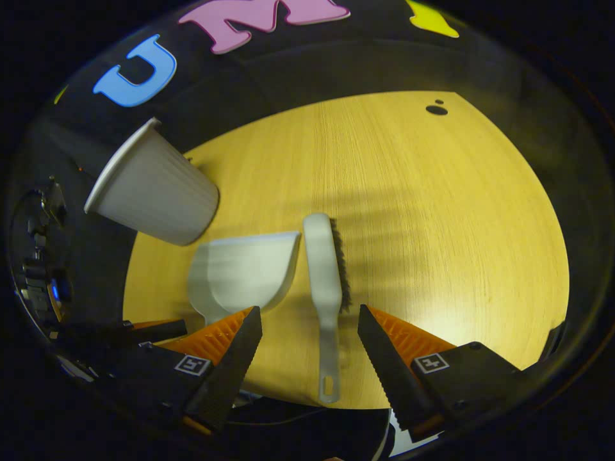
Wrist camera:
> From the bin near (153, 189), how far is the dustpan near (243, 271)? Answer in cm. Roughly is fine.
21
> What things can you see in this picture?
I can see a small brush, a dustpan, a whitish tub, a wooden tabletop, colourful letters and two black and orange gripper fingers.
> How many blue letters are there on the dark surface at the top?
There is one blue letter.
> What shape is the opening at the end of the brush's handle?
It is an elongated oval slot.
